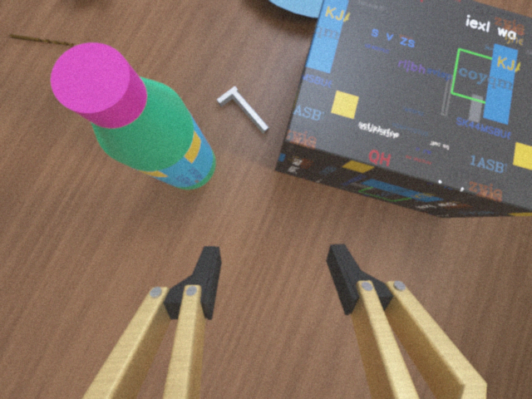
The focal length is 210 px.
the drill bit separation from fingertips	31 centimetres
the box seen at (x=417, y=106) side-to-side offset from the jaws	Right: 10 centimetres
the bottle separation from fingertips	10 centimetres
TCP-closest point (x=36, y=145) or the hex key	The hex key
